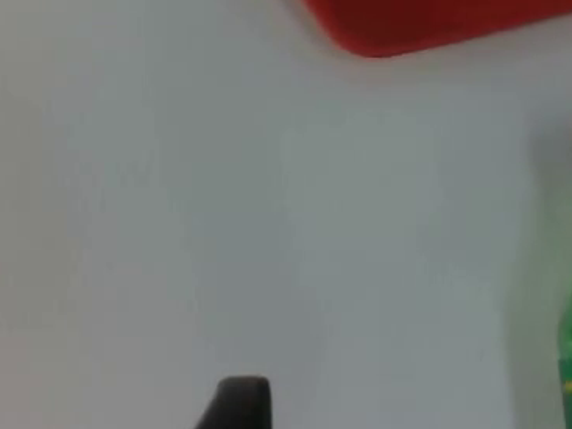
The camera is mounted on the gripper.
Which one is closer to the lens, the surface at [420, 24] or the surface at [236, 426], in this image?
The surface at [236, 426]
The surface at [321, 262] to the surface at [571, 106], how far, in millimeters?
About 121 millimeters
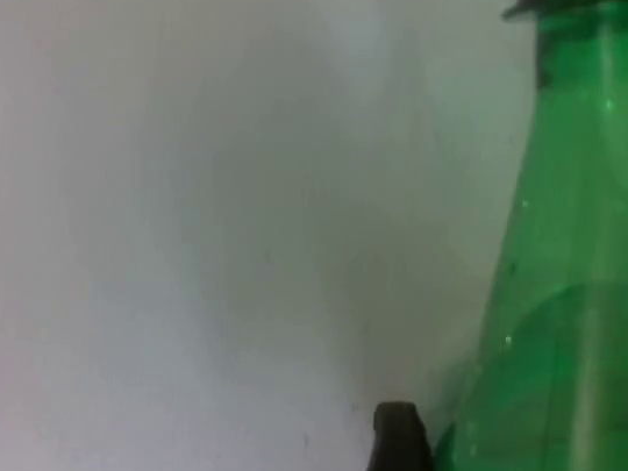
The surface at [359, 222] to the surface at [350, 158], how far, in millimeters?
About 11 millimeters
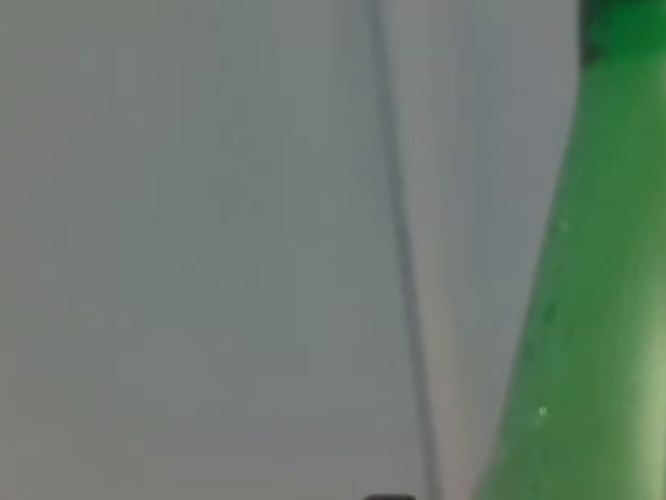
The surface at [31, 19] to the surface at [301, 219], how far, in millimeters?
About 79 millimeters
